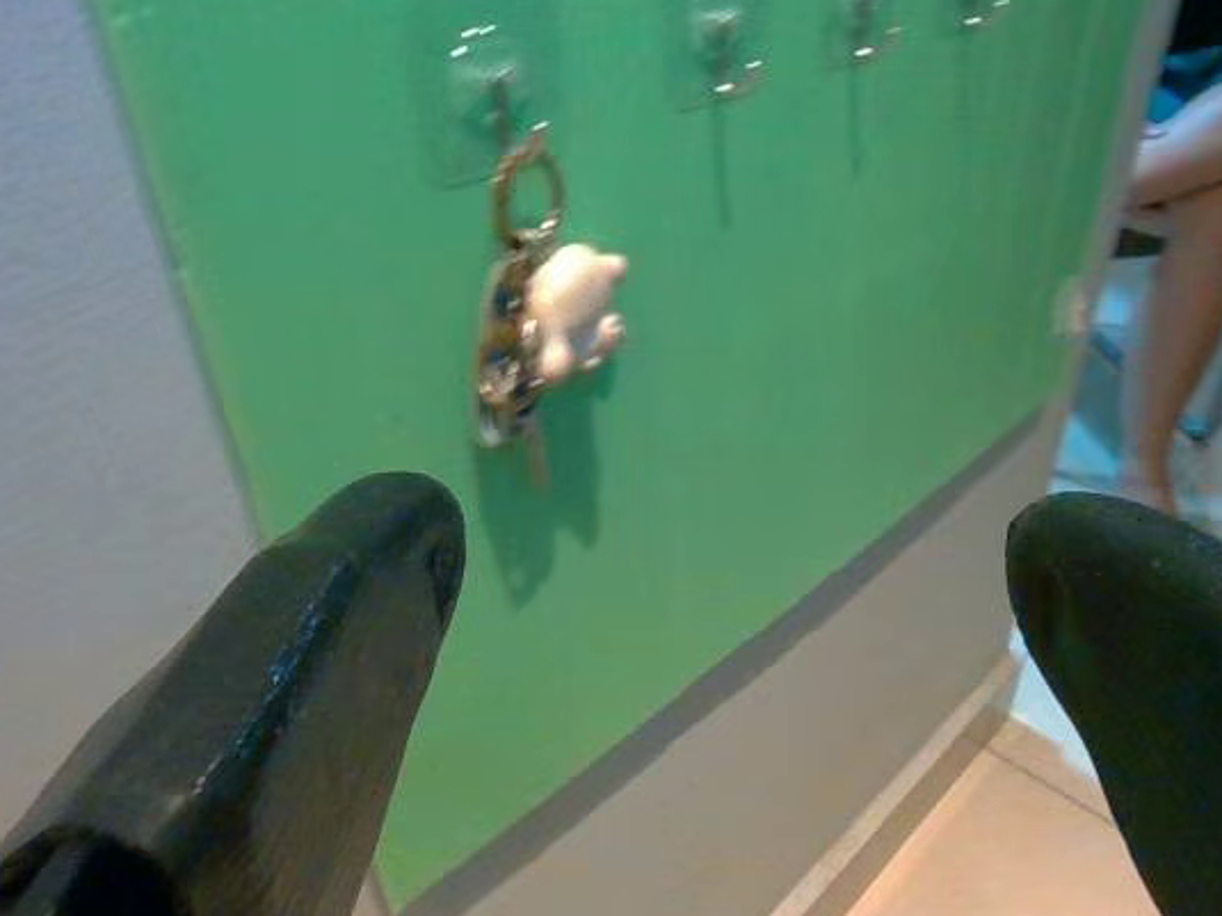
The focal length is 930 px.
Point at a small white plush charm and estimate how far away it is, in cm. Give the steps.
Pixel: (567, 293)
Edges: (573, 372), (577, 246)
Size in pixels = √((577 - 573)² + (372 - 246)²) = 126 px
Physical size ≈ 3.8 cm
Depth = focal length × physical size / size in pixels = 930 × 3.8 / 126 = 28.0 cm
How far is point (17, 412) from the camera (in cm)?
21.2
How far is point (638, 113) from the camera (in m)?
0.302
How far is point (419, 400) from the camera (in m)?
0.281
